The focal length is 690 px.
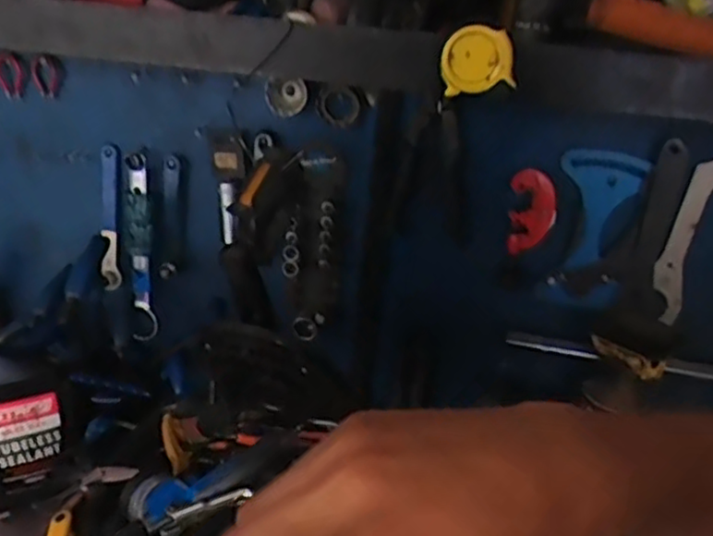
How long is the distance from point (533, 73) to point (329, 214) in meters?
0.290

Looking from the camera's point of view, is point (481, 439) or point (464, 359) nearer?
point (481, 439)

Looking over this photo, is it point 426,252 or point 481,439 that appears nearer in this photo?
point 481,439

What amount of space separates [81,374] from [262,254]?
0.492 meters

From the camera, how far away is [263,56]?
0.602 metres

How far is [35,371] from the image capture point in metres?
0.853

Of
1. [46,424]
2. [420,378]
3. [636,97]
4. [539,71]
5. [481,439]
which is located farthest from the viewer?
[420,378]

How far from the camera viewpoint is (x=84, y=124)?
34.92 inches

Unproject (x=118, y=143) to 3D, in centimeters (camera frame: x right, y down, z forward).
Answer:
(-30.9, -16.1, 89.0)

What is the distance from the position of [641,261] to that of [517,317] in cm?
16.1

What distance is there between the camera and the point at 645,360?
0.743 metres

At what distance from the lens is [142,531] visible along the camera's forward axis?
70.3cm

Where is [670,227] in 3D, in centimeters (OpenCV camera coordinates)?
(37.7, -4.8, 82.2)

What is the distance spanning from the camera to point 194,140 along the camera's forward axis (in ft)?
2.815

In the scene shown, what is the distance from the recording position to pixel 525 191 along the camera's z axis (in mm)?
799

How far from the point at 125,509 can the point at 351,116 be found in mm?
506

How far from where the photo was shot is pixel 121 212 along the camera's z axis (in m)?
0.900

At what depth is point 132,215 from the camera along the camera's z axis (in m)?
0.892

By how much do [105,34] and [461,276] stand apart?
492 millimetres

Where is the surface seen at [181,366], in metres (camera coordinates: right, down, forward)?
(-0.232, 0.130, 0.908)

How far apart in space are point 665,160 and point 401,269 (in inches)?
13.34

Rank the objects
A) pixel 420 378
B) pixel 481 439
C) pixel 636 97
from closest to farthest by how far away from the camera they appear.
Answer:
pixel 481 439 → pixel 636 97 → pixel 420 378
